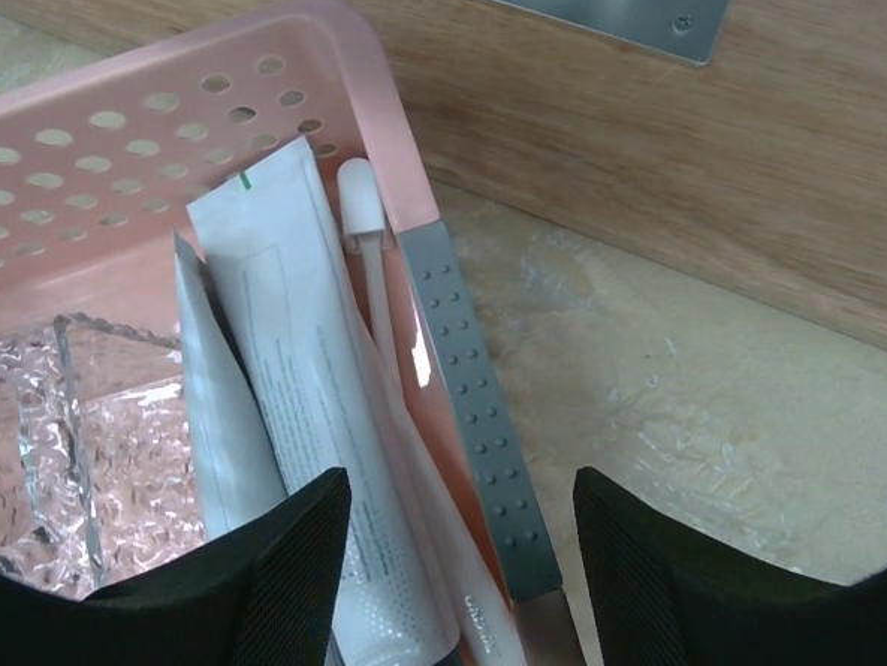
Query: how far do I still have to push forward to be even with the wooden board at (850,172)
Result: approximately 100 millimeters
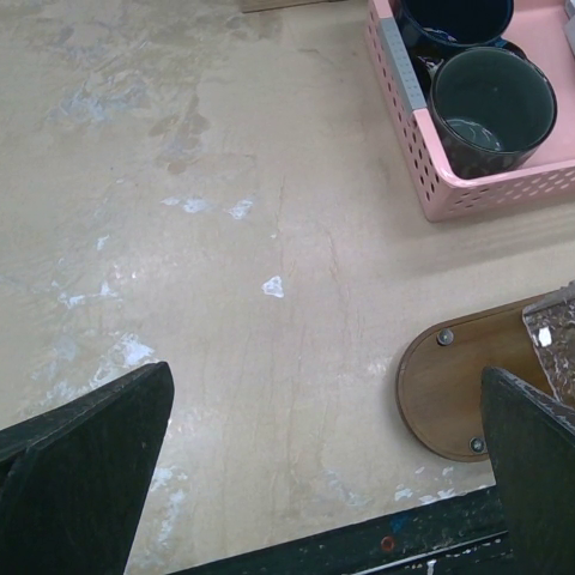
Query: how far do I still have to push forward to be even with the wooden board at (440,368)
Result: approximately 125 millimeters
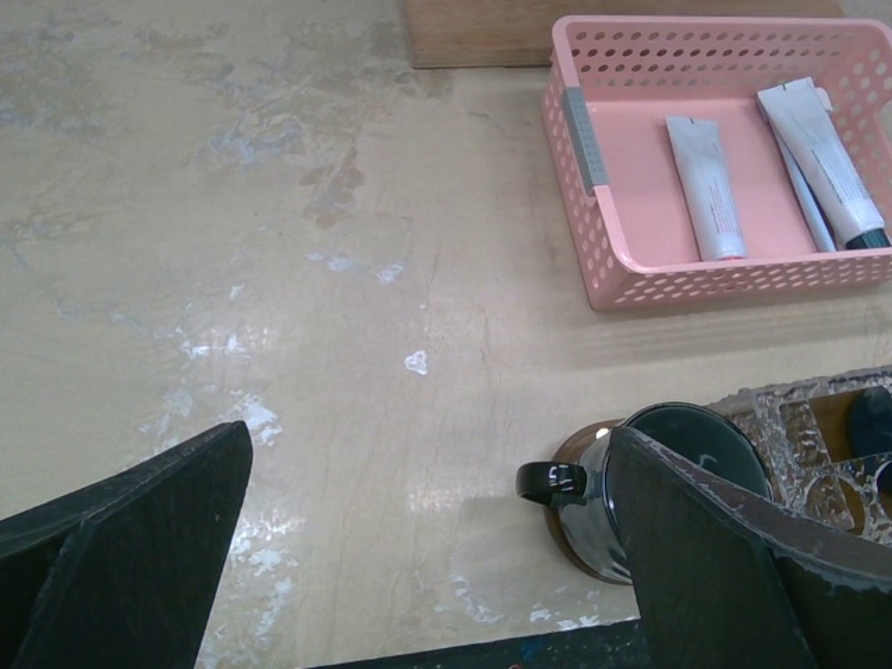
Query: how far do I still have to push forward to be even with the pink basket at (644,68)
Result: approximately 409 millimeters
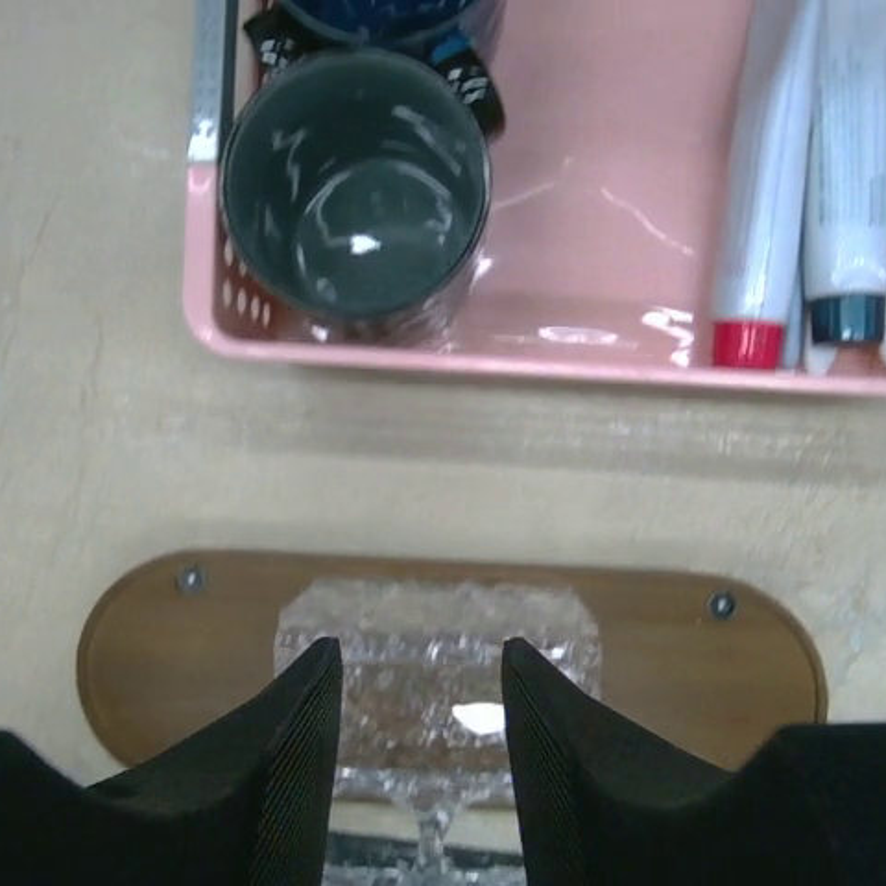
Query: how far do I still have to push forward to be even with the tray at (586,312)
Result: approximately 214 millimeters
